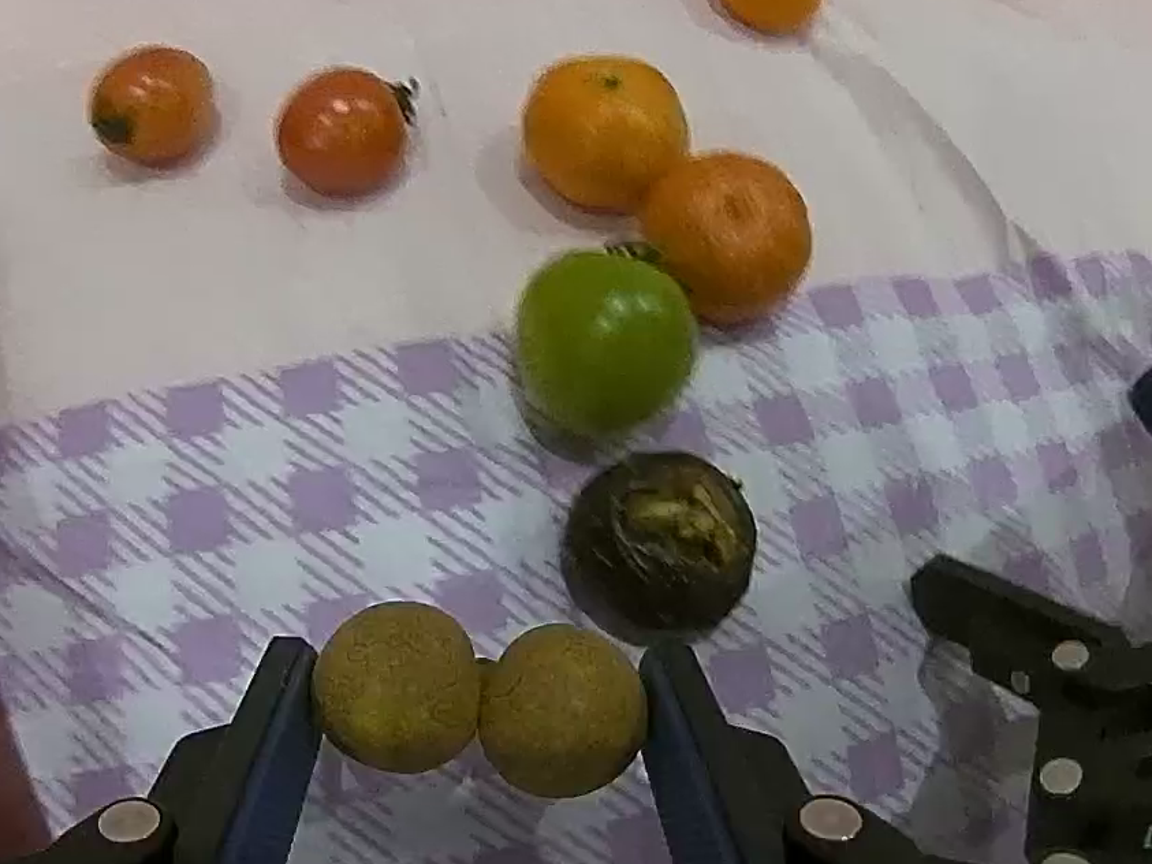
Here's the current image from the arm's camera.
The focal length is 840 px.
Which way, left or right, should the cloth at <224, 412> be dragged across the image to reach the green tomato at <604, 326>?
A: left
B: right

B: right

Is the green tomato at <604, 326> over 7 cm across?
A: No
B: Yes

A: No

